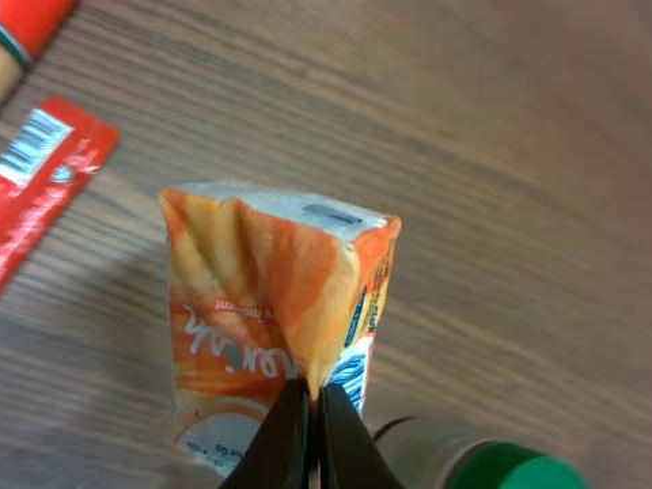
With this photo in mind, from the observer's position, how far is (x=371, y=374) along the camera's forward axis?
23.5 cm

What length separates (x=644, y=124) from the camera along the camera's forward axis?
40.5 centimetres

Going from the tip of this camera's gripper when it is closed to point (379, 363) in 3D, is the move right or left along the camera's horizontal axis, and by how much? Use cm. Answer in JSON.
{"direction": "right", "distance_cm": 3.1}

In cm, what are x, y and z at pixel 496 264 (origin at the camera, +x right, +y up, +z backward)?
(11.2, -1.3, -29.1)

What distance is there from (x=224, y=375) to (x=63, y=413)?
0.11 meters

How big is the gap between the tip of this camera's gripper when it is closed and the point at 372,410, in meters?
0.15

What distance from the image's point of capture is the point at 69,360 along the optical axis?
17.6cm

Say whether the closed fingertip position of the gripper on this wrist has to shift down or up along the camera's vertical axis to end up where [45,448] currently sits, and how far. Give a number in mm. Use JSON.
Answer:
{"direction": "down", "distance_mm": 45}

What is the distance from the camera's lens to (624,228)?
36.1cm

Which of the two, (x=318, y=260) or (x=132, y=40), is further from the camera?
(x=132, y=40)

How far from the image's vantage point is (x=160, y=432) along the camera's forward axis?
18.6 cm

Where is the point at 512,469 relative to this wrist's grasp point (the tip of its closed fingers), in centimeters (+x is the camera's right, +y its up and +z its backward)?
(7.1, -4.8, -6.8)

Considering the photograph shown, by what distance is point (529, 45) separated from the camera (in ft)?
1.15

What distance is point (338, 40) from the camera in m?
0.27

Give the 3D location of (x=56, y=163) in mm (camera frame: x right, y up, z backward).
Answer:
(-110, 33, -177)

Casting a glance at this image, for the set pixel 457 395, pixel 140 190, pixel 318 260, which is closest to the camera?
pixel 318 260

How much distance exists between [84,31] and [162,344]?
0.15 m

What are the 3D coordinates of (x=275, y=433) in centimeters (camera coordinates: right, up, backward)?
(-0.8, -3.0, -6.9)

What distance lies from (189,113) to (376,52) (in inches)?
5.12

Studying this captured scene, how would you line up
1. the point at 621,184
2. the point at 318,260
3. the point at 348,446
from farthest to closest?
the point at 621,184 → the point at 318,260 → the point at 348,446

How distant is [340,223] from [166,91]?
0.16 meters

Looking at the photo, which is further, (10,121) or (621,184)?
(621,184)

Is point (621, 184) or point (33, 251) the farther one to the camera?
point (621, 184)

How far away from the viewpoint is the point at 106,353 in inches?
7.17

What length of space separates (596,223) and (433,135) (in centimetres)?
16.4

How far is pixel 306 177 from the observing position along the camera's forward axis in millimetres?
239

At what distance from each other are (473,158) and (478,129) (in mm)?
24
